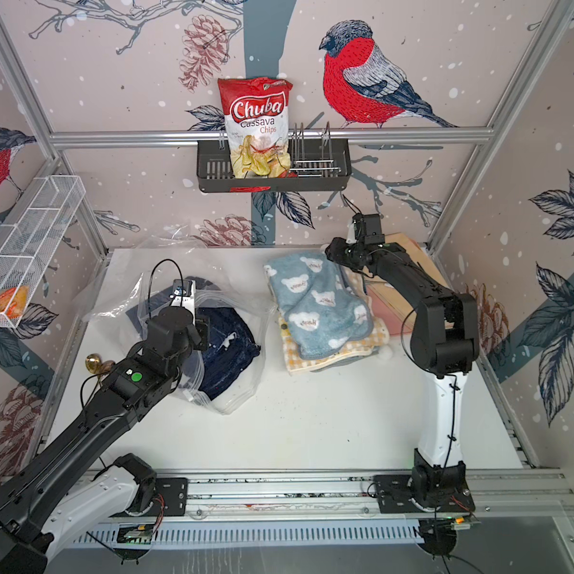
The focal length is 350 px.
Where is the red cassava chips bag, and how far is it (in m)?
(255, 108), 0.831 m
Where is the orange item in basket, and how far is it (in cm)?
(14, 301), 68.0 cm
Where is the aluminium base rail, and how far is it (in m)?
(475, 496), 0.747 m
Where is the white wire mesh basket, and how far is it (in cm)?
(1, 292), 71.4 cm
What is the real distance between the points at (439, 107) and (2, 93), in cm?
108.3
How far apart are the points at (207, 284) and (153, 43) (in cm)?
64.6
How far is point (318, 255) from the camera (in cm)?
103.4
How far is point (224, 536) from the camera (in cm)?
70.8
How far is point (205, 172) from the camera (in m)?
0.951
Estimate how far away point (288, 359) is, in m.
0.857
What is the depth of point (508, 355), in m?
0.932
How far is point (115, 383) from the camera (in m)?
0.520
